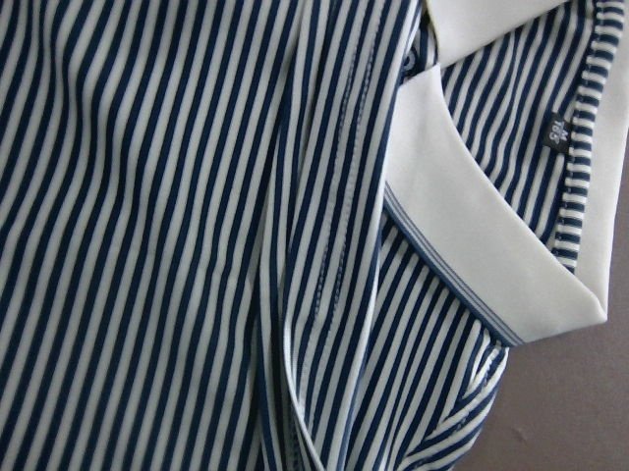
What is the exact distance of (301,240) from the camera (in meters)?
0.165

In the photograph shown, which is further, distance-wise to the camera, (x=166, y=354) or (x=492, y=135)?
(x=492, y=135)

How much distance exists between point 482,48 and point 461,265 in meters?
0.093

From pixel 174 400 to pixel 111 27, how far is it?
13.1cm

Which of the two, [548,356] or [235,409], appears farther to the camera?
[548,356]

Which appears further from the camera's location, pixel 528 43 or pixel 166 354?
pixel 528 43

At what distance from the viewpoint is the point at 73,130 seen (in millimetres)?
155

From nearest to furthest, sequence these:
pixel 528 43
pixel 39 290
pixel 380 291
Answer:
pixel 39 290
pixel 380 291
pixel 528 43

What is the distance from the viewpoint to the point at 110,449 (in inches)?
5.96

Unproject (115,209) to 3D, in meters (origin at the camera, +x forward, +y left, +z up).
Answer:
(0.156, 0.069, 0.008)

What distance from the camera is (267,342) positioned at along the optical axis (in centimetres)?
16.0

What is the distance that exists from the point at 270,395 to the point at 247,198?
0.231 ft

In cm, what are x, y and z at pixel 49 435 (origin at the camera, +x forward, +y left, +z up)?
(14.8, 8.7, -6.6)

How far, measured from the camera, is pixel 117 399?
153mm

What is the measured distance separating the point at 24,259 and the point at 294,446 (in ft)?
0.366

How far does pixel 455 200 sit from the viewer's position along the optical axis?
0.588 feet

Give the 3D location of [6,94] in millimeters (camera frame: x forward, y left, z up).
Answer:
(151, 104, 47)

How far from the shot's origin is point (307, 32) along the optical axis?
16.7cm

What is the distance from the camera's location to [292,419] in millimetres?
159

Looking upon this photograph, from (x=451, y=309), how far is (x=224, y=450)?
10.0 cm

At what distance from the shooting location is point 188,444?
0.156m

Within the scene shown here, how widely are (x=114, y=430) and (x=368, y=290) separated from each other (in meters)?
0.098

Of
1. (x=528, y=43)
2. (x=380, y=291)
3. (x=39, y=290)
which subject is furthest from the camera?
(x=528, y=43)
